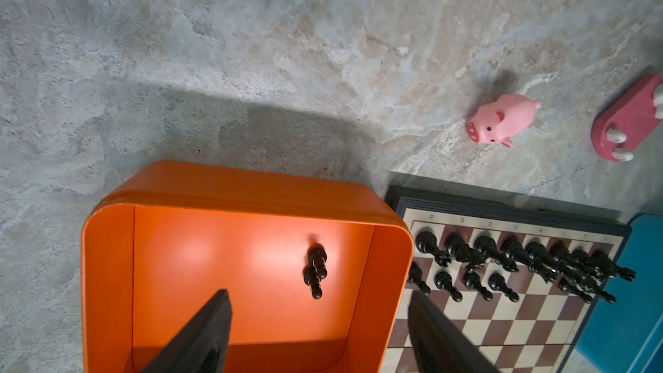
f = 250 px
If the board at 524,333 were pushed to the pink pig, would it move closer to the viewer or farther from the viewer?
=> closer
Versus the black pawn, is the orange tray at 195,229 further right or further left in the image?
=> left
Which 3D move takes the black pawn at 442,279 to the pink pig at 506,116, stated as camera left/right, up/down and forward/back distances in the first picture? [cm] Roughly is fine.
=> right 3 centimetres, then up 13 centimetres, then back 4 centimetres
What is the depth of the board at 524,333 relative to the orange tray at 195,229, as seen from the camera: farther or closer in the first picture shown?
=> farther
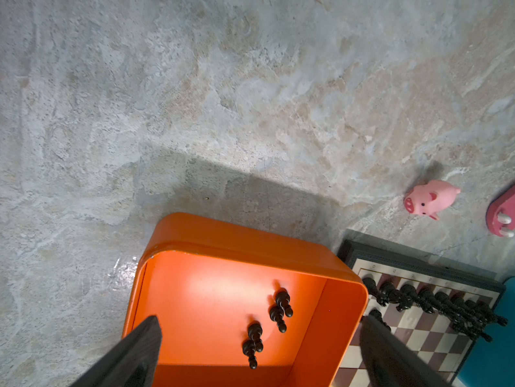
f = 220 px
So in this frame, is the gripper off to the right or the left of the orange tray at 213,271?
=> right
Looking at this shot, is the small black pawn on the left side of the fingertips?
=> no
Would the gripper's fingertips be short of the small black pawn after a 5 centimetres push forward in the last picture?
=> yes
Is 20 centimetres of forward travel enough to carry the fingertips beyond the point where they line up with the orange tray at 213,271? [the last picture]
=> yes
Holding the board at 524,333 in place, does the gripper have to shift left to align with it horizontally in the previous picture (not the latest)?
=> no
